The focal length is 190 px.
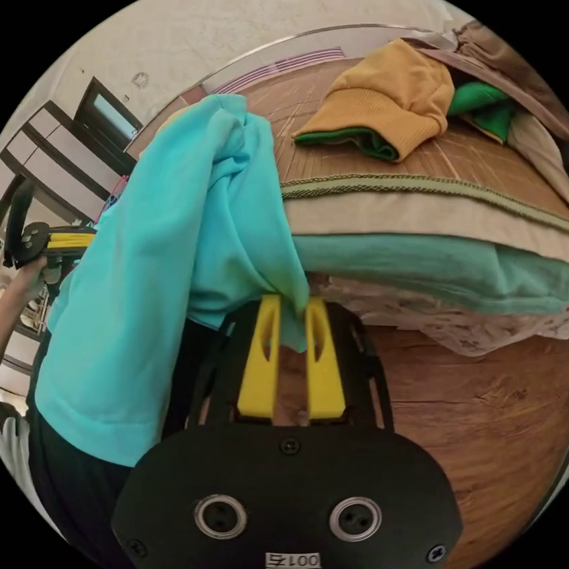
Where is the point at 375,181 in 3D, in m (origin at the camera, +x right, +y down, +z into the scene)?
(0.049, -0.057, 0.088)

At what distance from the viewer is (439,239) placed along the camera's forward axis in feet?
0.23

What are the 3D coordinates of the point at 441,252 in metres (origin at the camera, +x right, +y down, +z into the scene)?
(0.077, -0.017, 0.073)

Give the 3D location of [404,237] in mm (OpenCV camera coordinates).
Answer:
(57, -23, 79)

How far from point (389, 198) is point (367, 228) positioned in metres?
0.02

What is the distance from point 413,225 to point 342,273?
46 mm

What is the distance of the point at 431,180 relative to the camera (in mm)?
76

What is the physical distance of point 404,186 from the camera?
0.08m

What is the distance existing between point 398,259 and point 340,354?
5.5cm

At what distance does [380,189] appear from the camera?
0.280 feet

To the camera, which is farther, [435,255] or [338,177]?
[338,177]

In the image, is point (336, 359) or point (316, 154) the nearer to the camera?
point (336, 359)

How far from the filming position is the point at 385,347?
1.594 feet

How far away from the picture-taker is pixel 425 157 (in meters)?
0.08

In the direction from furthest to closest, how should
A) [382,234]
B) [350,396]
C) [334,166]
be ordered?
[334,166] → [382,234] → [350,396]

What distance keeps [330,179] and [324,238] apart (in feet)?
0.13

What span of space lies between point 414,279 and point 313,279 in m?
0.06

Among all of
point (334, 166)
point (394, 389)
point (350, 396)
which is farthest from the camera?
point (394, 389)

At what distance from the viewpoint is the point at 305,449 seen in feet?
0.13

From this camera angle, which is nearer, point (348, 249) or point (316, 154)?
point (348, 249)

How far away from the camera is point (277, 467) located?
0.04 metres

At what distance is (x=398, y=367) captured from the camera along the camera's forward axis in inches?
17.59

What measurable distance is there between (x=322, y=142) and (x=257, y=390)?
0.513 ft
